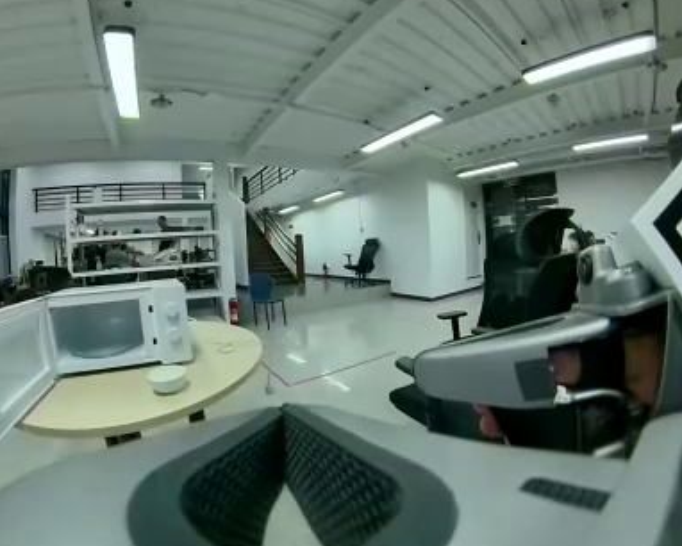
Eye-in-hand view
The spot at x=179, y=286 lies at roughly 2 feet from the camera.
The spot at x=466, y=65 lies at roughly 8 feet from the camera.
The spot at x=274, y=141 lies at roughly 13 feet from the camera.
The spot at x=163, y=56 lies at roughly 5 feet from the camera.
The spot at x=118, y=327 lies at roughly 2 feet from the camera.
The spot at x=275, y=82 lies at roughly 8 feet from the camera.
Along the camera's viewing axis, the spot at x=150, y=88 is 6 feet out.
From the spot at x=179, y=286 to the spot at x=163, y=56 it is 8 feet.
